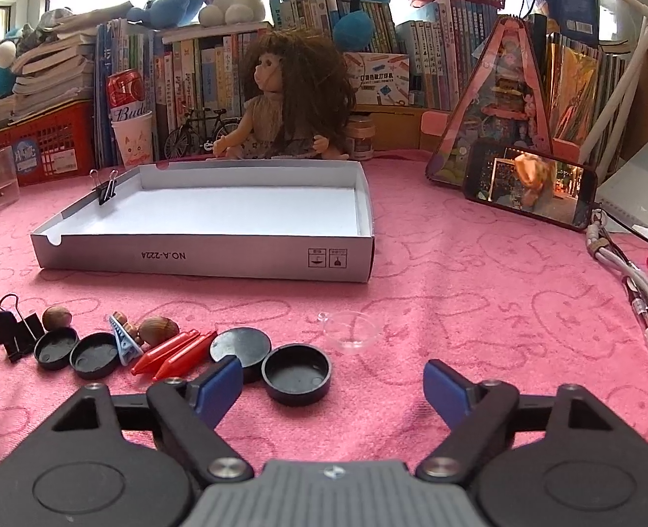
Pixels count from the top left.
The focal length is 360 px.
How far into the scene is the surface at [124, 264], counting from the camera? Answer: 25.8 cm.
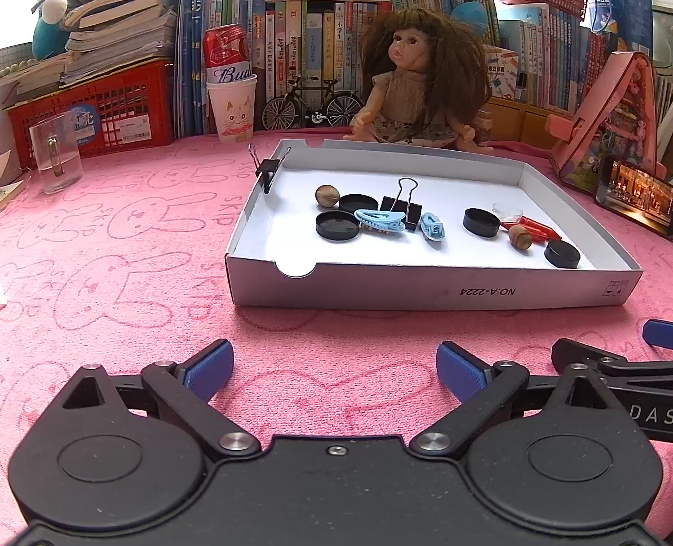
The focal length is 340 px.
How far into the scene is the surface at [121, 505], counting from the camera? Answer: 3.6 cm.
